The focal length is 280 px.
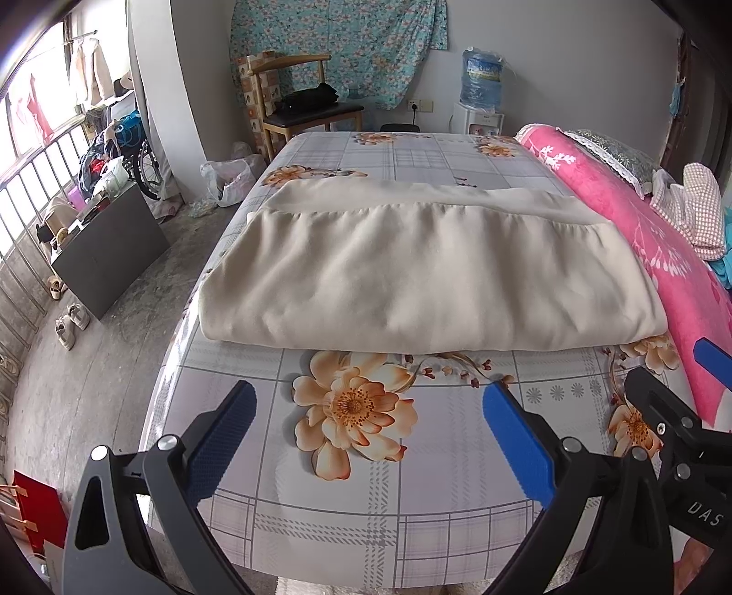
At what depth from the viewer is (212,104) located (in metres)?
1.111

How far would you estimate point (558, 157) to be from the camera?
476 mm

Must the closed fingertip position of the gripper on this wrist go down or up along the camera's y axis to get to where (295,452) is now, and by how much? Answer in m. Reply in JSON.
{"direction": "down", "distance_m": 0.070}

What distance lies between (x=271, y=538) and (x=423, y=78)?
205.7 centimetres

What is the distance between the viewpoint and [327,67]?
49.64 inches

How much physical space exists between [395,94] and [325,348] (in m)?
1.800

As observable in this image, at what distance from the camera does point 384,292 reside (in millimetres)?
236

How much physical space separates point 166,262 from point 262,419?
4.206 ft

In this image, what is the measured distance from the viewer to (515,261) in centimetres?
24.1

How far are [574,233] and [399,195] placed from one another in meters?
0.227

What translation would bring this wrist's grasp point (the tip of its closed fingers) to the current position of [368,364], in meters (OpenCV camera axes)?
(0.002, 0.010, 0.094)

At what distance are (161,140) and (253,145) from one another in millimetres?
627

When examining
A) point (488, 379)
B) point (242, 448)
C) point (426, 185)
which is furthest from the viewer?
point (426, 185)

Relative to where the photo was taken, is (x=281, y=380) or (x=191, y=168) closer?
(x=281, y=380)

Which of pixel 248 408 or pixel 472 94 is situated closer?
pixel 248 408

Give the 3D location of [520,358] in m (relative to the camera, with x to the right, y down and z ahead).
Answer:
(0.135, 0.044, 0.218)

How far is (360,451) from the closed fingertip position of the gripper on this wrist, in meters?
0.084

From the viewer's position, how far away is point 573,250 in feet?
0.847

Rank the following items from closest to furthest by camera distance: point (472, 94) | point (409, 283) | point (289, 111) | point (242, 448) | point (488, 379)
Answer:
point (242, 448), point (488, 379), point (409, 283), point (289, 111), point (472, 94)

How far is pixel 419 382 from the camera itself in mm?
212

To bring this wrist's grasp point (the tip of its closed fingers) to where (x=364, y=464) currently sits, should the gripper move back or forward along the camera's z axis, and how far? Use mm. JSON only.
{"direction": "forward", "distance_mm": 45}

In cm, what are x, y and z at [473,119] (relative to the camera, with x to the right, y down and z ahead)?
(64.1, -113.0, 132.1)

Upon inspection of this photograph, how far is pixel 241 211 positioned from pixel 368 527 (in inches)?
16.79

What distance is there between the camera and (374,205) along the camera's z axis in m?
0.294

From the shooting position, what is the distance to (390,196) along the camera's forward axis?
30.3 cm

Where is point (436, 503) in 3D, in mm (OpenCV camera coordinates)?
(47, 133, 154)

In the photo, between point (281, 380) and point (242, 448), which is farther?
point (281, 380)
